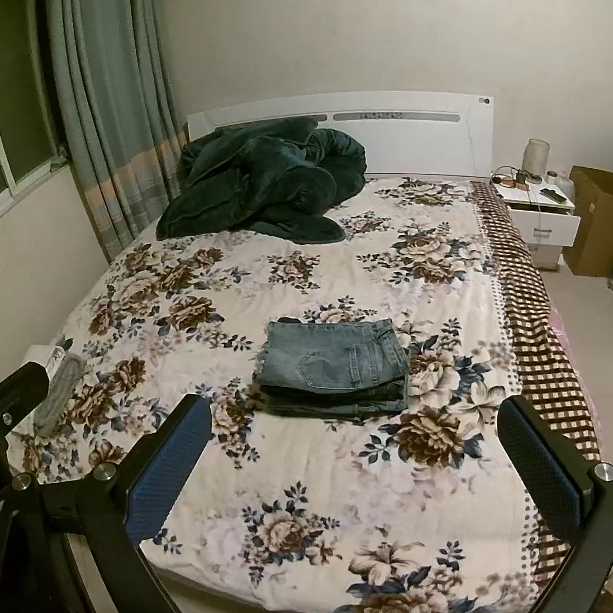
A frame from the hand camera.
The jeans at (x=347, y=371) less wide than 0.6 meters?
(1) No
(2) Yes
2
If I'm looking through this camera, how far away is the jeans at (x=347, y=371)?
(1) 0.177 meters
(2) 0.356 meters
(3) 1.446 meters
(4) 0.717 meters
4
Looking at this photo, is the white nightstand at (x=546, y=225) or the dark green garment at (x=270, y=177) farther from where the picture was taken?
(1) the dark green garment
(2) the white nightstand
2
